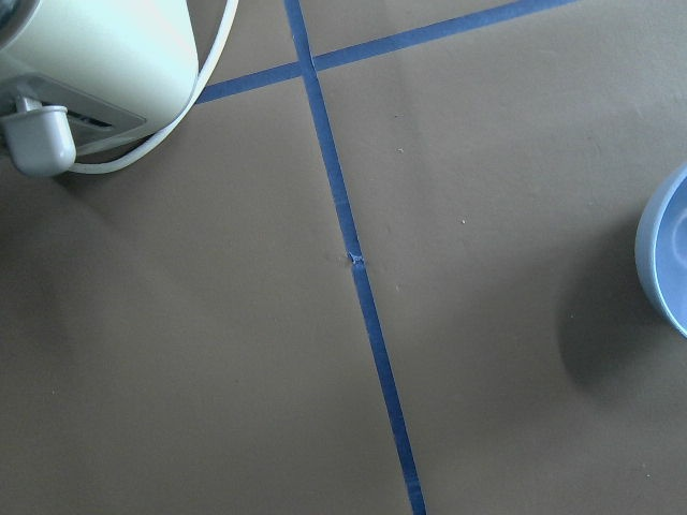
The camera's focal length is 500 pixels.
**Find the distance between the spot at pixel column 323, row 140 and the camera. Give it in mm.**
About 337 mm

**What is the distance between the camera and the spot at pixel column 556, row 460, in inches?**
About 13.8 in

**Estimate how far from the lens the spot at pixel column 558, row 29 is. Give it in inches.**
About 12.8 in

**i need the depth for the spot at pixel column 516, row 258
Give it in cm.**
About 33.9 cm

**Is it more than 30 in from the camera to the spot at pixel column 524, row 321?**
No

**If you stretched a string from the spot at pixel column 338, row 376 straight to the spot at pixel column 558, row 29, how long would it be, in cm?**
About 27.4 cm

